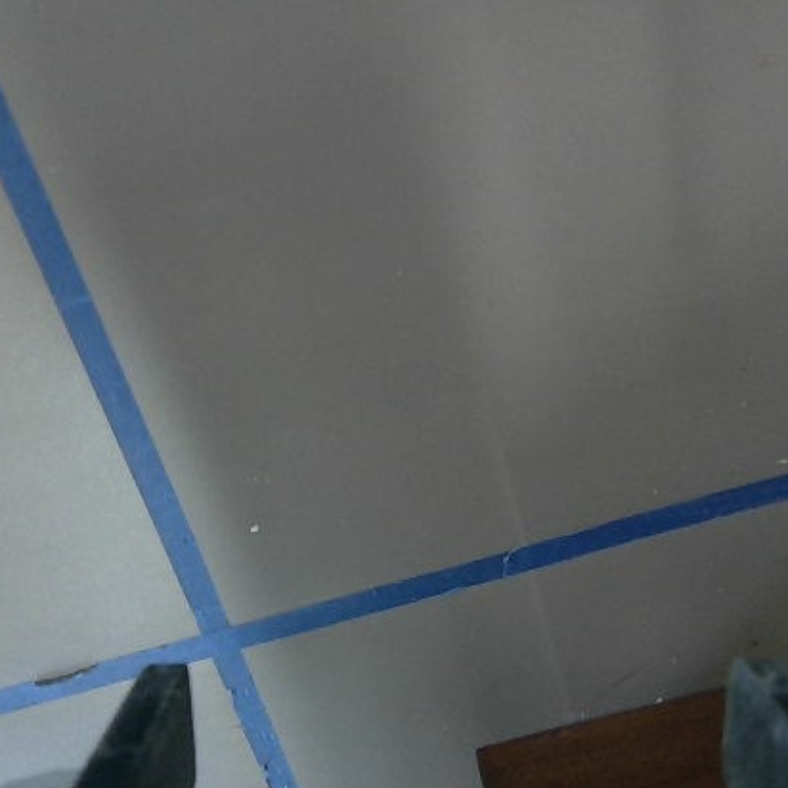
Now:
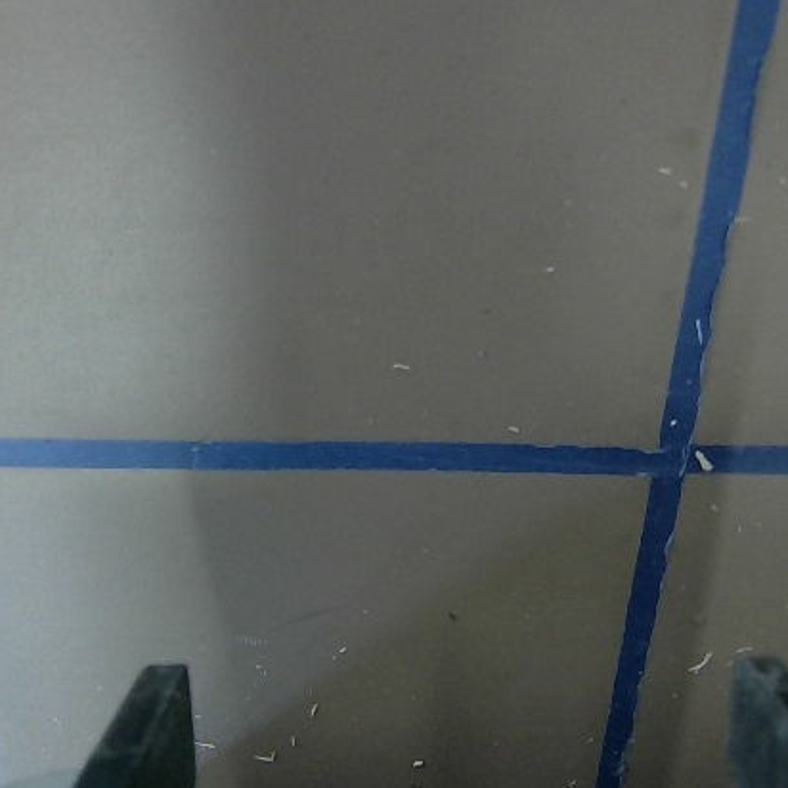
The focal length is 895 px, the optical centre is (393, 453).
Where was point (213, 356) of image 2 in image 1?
[509, 475]
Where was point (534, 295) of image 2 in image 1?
[782, 343]
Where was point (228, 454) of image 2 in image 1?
[533, 555]
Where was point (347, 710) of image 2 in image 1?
hidden
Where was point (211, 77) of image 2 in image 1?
[478, 245]
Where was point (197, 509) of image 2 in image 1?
[512, 611]
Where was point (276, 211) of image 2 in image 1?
[548, 338]
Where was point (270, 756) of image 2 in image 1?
out of view
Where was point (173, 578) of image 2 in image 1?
[497, 679]
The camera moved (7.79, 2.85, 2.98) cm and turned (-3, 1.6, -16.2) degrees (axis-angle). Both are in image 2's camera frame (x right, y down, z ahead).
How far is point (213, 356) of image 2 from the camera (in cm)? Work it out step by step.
Same point in image 1: (509, 475)
Lens distortion: small
With the camera's turn undone = (509, 475) rotated by (3, -1.6, 16.2) degrees = (480, 457)
Shift in x = 480 - 213 = 267 px
Pixels from centre = 480 - 393 = 87 px
Depth = (focal length · move right - pixels from centre · move ahead) / shift = (895 · 7.79 - 87 · 2.98) / 267 = (6972.05 - 259.26) / 267 = 6712.79 / 267 = 25.1 cm
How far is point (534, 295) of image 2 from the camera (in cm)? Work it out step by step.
Same point in image 1: (782, 343)
Lens distortion: small
With the camera's turn undone = (782, 343) rotated by (3, -1.6, 16.2) degrees = (776, 406)
Shift in x = 776 - 534 = 242 px
Pixels from centre = 776 - 393 = 383 px
Depth = (focal length · move right - pixels from centre · move ahead) / shift = (895 · 7.79 - 383 · 2.98) / 242 = (6972.05 - 1141.34) / 242 = 5830.71 / 242 = 24.1 cm
